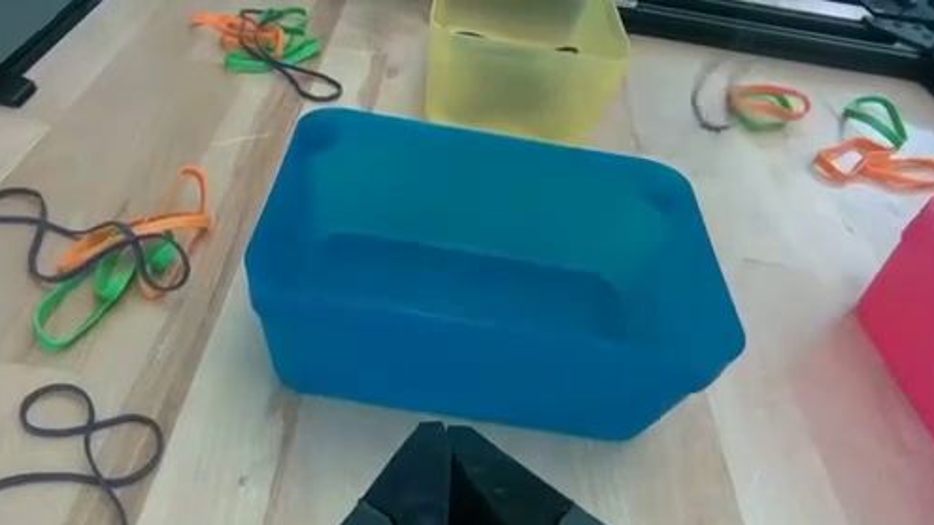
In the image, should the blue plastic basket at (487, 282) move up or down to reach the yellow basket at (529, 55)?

up

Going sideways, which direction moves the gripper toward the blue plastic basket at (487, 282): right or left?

right

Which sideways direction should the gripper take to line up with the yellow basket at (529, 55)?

right

